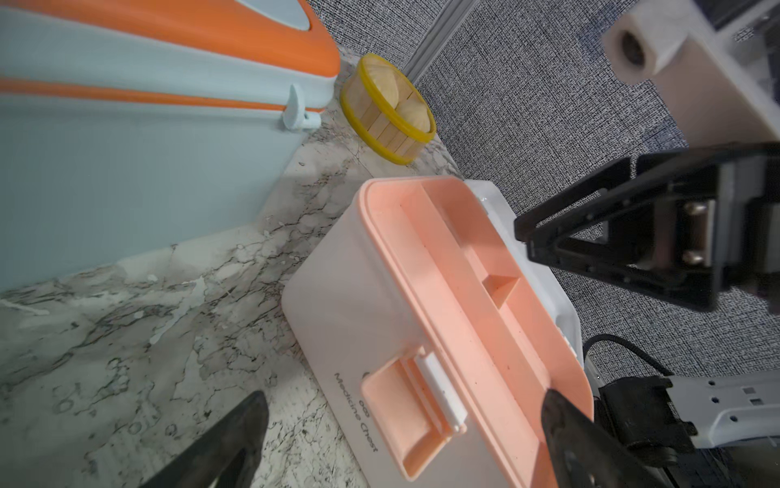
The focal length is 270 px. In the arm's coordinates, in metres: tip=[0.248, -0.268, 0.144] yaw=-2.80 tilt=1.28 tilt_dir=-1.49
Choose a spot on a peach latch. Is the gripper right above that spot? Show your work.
Peach latch: pixel (406, 406)
Going straight down, the gripper lands at: (262, 447)
Error right in the image ≈ 0.020 m
Error up in the image ≈ 0.005 m
Image right, in the arm's axes = (cos(yaw), sin(yaw)) = (cos(-2.80), sin(-2.80)) = (-0.942, -0.335)
Image up, in the arm's axes = (-sin(yaw), cos(yaw)) = (0.335, -0.942)
Move = error right · image right + error up · image up = 0.020 · (-0.942, -0.335) + 0.005 · (0.335, -0.942) = (-0.017, -0.011) m
Target = tip + move = (0.248, -0.268) + (-0.017, -0.011) = (0.231, -0.279) m
Length of the move = √((-0.017)² + (-0.011)²) = 0.02025 m
Lined up (within 0.02 m)? 0.02025 ≥ 0.02, so no
